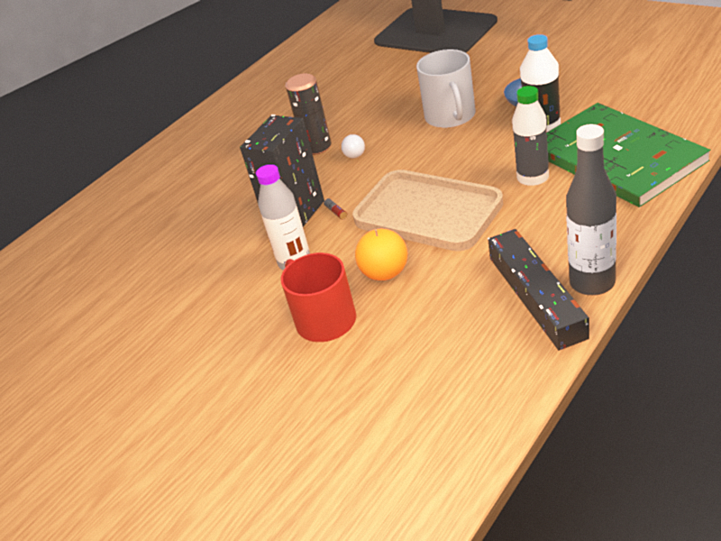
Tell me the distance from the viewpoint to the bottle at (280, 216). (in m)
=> 1.21 m
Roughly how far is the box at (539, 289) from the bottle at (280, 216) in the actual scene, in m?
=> 0.37 m
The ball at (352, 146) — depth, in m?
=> 1.44 m
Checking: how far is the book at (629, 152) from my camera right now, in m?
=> 1.30 m
